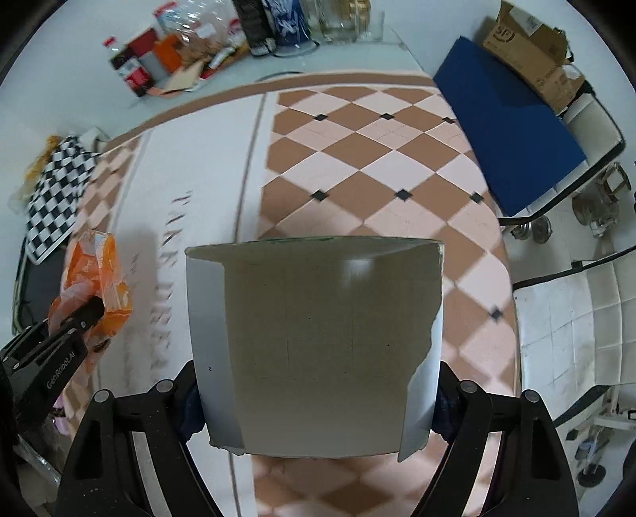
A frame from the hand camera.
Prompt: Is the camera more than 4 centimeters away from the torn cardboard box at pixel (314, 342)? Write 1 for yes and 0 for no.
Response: 1

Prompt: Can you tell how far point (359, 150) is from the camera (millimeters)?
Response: around 291 millimeters

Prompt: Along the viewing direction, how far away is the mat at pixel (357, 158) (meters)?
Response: around 0.286 meters

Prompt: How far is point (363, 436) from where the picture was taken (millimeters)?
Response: around 71 millimeters

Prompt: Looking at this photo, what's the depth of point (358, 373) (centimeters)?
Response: around 7.3 centimeters

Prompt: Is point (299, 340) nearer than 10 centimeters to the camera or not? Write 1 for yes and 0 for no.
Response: 1

